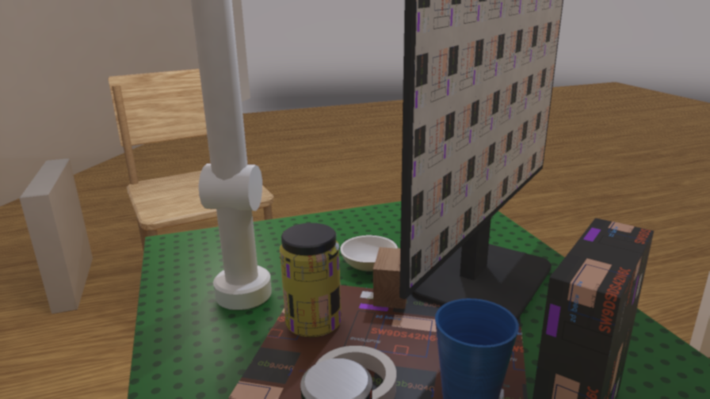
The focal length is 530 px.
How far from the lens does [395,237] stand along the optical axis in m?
1.028

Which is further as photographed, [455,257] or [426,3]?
[455,257]

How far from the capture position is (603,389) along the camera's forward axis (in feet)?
1.615

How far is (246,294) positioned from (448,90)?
1.392 feet

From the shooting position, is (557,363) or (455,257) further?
(455,257)

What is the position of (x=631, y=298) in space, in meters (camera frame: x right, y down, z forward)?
(0.273, 0.098, 0.524)

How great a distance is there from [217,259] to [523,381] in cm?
56.0

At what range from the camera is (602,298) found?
1.489 ft

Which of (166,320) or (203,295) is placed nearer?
(166,320)

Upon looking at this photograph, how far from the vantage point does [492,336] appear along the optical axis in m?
0.629

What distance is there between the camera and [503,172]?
0.837m

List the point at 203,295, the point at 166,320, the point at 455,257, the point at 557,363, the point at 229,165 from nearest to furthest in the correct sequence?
1. the point at 557,363
2. the point at 229,165
3. the point at 166,320
4. the point at 203,295
5. the point at 455,257

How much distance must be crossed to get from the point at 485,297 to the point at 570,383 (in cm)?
31.3

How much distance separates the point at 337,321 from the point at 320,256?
0.115 m

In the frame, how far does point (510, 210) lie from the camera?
2.812m

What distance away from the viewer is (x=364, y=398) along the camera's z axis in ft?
1.550

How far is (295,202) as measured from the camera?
2.973 m

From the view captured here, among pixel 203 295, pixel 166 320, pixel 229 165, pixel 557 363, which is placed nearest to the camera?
pixel 557 363

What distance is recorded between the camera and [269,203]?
1815 mm

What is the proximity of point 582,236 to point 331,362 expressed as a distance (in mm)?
286

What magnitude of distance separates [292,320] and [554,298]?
0.376 metres

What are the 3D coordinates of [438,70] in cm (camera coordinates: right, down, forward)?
(9.0, -14.0, 57.4)

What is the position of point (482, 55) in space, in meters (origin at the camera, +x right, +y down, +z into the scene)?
(0.161, -0.182, 0.669)
